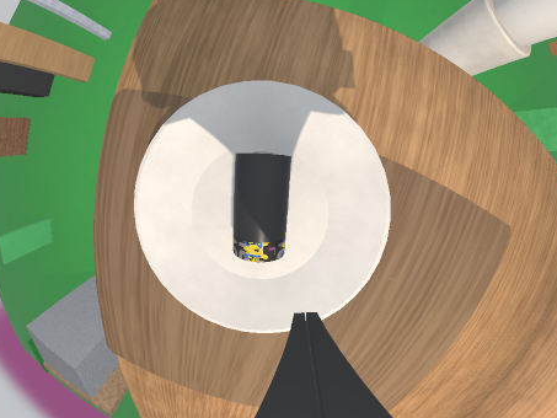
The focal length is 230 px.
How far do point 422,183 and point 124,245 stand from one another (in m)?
0.255

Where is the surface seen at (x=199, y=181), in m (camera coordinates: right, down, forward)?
(-0.055, -0.019, 0.152)

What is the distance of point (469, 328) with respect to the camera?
0.600 ft

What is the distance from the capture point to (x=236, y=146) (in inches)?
5.75

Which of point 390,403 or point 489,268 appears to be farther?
point 390,403

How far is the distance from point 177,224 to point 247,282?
0.223 feet

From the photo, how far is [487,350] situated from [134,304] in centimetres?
49.3

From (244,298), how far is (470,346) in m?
0.316

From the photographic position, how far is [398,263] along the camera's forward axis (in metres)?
0.165

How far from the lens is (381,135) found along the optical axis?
0.477 feet

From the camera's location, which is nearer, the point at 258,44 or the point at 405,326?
the point at 258,44

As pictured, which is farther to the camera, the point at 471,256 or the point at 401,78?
the point at 471,256

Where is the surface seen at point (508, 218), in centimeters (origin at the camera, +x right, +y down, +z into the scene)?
(24.7, 0.8, 15.3)

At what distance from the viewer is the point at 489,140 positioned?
0.457 ft

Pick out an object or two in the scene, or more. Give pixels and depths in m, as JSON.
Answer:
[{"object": "battery", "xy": [261, 205], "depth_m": 0.121}, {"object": "plate", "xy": [319, 205], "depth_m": 0.153}]

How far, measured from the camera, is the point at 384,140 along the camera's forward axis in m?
0.146

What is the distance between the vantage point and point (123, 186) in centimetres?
15.8

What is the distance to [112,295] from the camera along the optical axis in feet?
0.598
